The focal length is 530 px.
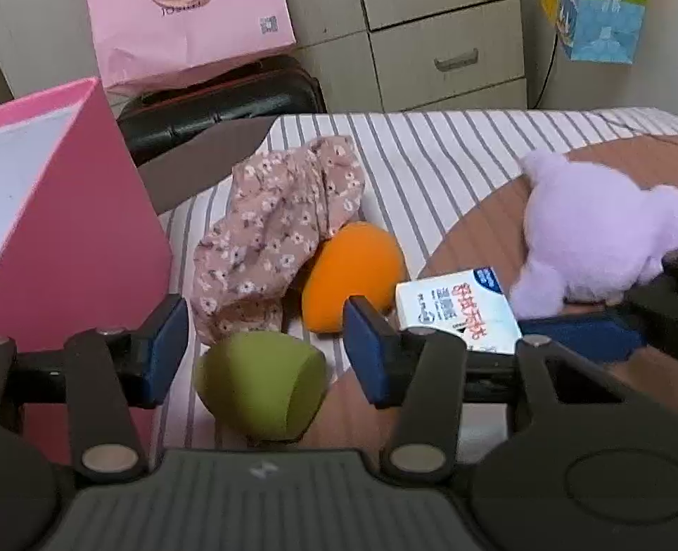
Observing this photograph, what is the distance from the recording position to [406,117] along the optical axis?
34.5 cm

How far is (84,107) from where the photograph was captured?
7.42 inches

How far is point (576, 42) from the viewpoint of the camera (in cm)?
59.5

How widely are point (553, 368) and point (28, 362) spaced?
10.2 cm

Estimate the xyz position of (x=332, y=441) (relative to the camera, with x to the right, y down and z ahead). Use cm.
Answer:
(-0.1, 6.2, 19.0)

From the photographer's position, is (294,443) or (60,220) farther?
(294,443)

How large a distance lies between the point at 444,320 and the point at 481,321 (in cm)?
1.4

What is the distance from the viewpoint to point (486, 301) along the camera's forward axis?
0.199 m

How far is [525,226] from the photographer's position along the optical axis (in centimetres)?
22.3

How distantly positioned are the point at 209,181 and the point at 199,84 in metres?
0.504

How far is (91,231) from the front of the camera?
178 millimetres

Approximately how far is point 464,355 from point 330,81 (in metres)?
0.944

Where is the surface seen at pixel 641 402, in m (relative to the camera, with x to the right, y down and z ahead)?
(0.049, 0.022, 0.073)

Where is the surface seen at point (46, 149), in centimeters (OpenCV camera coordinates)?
(-14.4, -5.9, 22.6)

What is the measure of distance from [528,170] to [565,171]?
0.032 meters

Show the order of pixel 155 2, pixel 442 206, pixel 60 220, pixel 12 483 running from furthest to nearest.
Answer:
pixel 155 2 > pixel 442 206 > pixel 60 220 > pixel 12 483

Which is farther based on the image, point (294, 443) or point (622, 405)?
point (294, 443)

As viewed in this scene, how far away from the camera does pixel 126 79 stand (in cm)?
71.9

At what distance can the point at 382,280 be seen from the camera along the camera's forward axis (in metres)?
0.213

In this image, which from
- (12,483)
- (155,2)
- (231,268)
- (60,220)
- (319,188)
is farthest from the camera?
(155,2)

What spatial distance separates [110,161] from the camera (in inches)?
8.20

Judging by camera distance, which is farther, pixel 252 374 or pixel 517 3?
pixel 517 3
